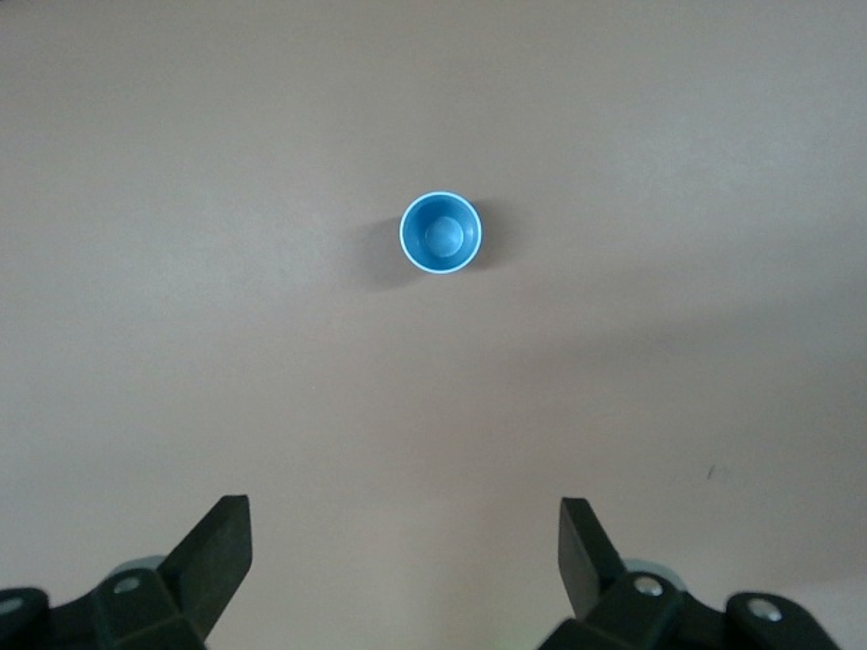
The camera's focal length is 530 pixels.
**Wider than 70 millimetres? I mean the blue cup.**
Yep

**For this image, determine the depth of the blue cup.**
About 605 millimetres

